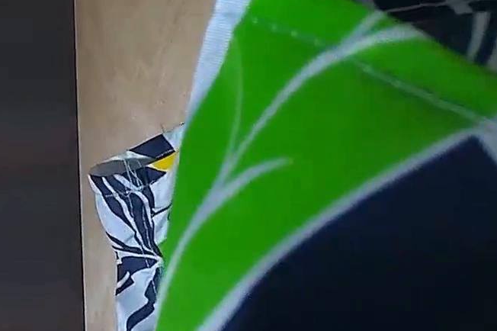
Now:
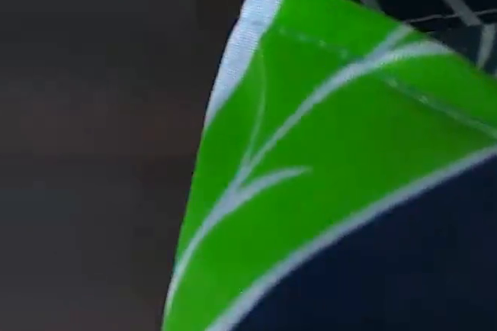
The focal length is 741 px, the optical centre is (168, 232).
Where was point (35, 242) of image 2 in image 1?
out of view
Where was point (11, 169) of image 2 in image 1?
out of view
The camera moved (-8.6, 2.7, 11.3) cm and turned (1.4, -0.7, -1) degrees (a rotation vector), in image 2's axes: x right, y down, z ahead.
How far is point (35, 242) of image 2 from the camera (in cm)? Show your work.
In image 1: out of view, so can't triangulate
Depth by eye ≈ 78.3 cm
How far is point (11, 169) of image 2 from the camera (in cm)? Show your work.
In image 1: out of view, so can't triangulate
Depth by eye ≈ 76.5 cm
